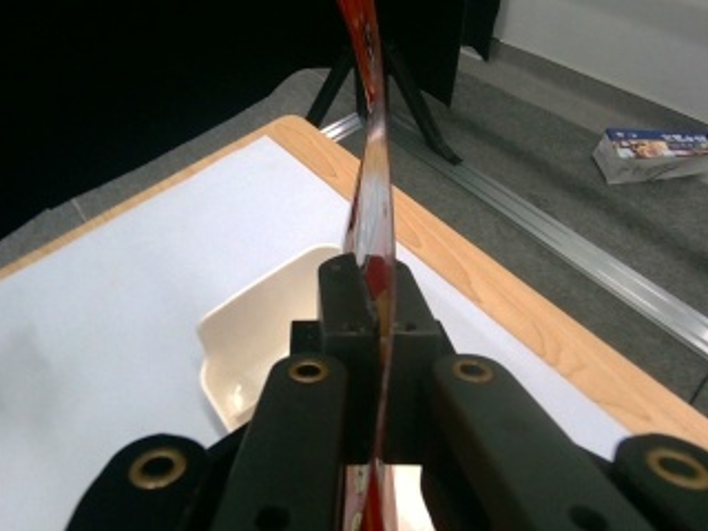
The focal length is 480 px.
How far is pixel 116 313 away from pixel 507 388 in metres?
0.456

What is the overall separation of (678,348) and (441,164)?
76.1 centimetres

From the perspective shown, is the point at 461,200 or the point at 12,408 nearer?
the point at 12,408

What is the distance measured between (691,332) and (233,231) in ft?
3.514

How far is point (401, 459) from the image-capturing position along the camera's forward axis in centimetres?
8.0

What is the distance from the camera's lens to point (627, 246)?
4.112 ft

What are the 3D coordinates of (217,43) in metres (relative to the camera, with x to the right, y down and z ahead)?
(-0.371, -0.605, 1.277)

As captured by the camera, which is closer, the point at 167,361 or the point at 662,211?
the point at 167,361

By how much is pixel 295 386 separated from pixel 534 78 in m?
1.855

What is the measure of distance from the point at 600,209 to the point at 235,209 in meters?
1.134

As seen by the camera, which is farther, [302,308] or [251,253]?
[251,253]

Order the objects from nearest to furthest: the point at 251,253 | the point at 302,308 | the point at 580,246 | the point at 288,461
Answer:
the point at 288,461 → the point at 302,308 → the point at 251,253 → the point at 580,246

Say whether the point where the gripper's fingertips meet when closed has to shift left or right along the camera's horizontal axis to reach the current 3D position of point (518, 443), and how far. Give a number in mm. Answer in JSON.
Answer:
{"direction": "right", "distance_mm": 19}

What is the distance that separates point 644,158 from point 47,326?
1.407 m

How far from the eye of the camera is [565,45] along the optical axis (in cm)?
155.9

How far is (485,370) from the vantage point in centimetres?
7.2

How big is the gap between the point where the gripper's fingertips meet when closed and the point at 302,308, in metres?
0.283

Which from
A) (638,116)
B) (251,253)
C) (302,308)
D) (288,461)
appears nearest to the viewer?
(288,461)

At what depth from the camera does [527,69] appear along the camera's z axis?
5.556 ft

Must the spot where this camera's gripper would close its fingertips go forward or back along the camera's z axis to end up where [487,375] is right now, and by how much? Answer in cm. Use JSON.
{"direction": "back", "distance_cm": 4.2}

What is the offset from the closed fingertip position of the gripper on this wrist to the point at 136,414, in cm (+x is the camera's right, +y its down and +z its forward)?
(-18.2, 11.8, 27.4)

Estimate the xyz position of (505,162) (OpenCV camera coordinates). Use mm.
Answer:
(447, -306, 1465)

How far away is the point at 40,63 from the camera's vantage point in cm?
100.5

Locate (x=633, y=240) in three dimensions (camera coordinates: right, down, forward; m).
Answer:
(0.703, -0.064, 1.264)

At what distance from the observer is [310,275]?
0.376m

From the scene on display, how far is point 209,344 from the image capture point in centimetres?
34.3

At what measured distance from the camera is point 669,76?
4.593 feet
